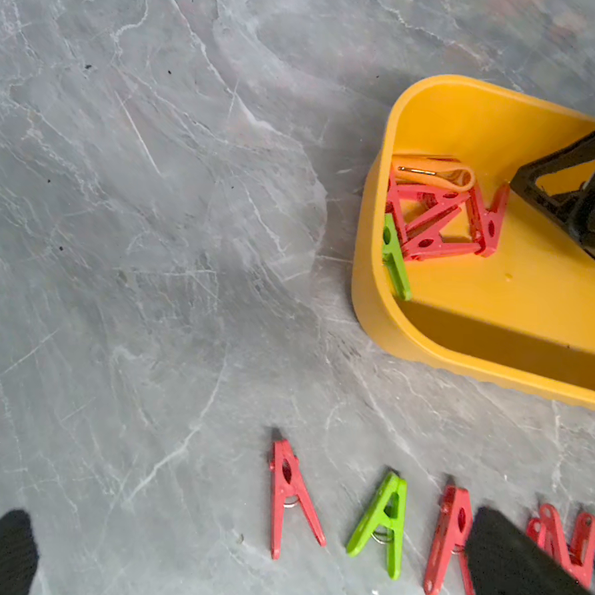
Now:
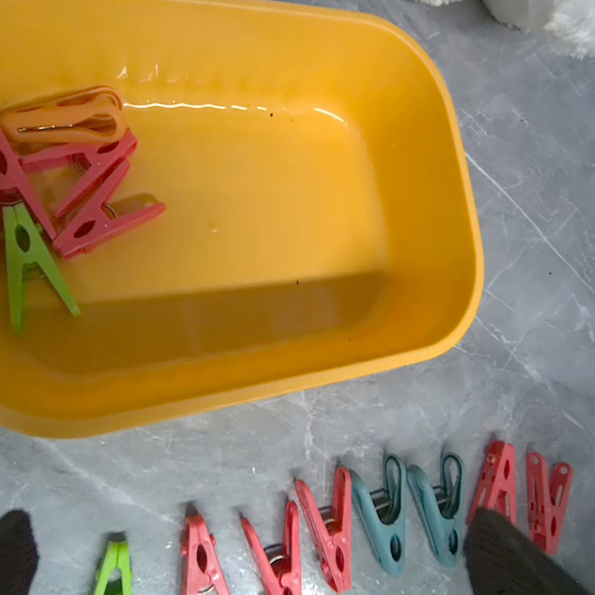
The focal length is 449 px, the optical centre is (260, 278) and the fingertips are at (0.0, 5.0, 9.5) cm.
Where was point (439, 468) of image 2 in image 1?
out of view
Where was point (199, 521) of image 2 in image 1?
[463, 493]
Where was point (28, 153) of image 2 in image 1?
[398, 184]
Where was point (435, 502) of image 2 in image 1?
out of view
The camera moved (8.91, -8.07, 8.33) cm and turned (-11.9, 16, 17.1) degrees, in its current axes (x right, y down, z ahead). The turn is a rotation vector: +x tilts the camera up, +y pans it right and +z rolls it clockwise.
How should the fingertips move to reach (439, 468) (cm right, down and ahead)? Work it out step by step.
Match in image 1: out of view, so can't triangulate
Estimated depth ≈ 28.0 cm
Right of the camera ≈ 11.2 cm
Down from the camera ≈ 11.2 cm
Offset = (right, down, depth) − fingertips = (11.2, 11.2, 28.0) − (0.0, 5.0, 9.5) = (11.2, 6.2, 18.5) cm
Between the fingers? no
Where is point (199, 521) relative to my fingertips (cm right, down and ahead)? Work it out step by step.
Match in image 1: (463, 493)
Lens distortion: small
Corrected for the turn = (463, 493) rotated by (11.9, -16, -17.1) degrees = (352, 334)
Disparity in y = 334 − 521 = -187 px
Pixels from centre = 334 − 278 = 56 px
Depth = (focal length × move down − pixels from centre × move ahead) / disparity = (449 × (-8.07) − 56 × 8.33) / (-187) = (-3623.43 − 466.48) / (-187) = -4089.91 / (-187) = 21.9 cm
Right of the camera ≈ -3.0 cm
Down from the camera ≈ 11.1 cm
Offset = (right, down, depth) − fingertips = (-3.0, 11.1, 21.9) − (0.0, 5.0, 9.5) = (-3.0, 6.1, 12.4) cm
Between the fingers? no
